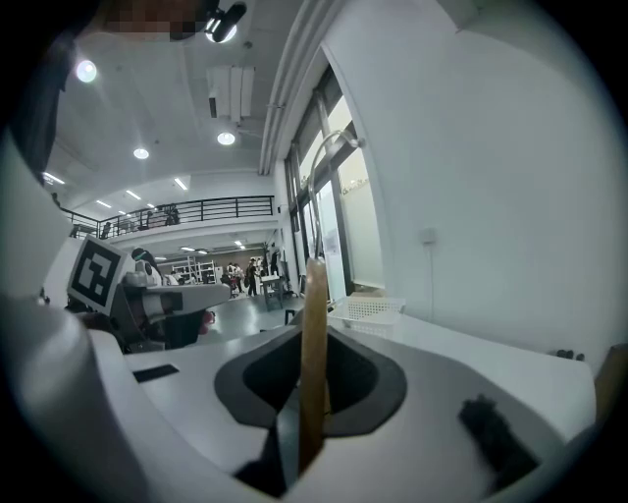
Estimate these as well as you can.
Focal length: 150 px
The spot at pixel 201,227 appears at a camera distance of 441cm.
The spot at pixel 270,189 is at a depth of 534cm.
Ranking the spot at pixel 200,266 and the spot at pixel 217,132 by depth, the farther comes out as the spot at pixel 200,266.
